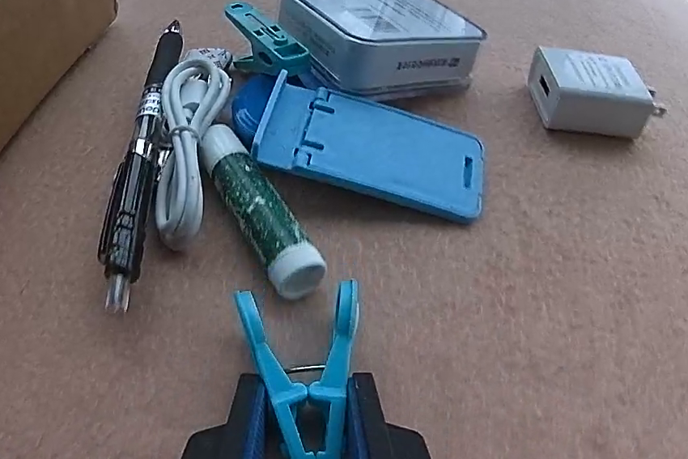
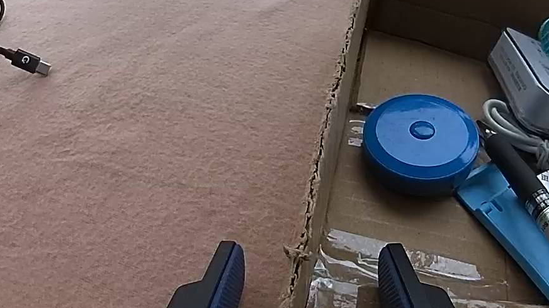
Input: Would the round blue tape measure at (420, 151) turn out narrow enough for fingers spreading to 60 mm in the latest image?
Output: yes
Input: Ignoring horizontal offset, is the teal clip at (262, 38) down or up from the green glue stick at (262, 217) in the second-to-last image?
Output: up
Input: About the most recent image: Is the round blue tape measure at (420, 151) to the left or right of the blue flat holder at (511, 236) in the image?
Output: left
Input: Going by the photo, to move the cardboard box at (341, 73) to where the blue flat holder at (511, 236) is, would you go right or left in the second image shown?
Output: right
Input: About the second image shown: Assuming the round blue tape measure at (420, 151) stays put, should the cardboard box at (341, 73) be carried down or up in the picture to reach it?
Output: down
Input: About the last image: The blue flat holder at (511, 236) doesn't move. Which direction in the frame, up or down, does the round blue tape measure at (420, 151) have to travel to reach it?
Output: down
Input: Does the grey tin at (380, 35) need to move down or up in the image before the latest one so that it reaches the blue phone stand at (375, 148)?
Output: down
